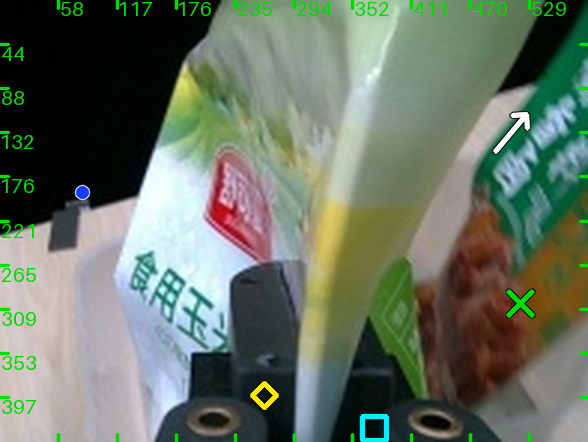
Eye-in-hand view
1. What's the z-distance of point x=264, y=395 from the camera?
Roughly 7.7 cm
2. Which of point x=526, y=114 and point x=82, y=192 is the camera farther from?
Point x=82, y=192
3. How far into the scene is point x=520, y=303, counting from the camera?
Roughly 28.4 cm
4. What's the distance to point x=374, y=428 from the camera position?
Roughly 7.7 cm
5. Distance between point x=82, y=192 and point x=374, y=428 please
Roughly 103.7 cm
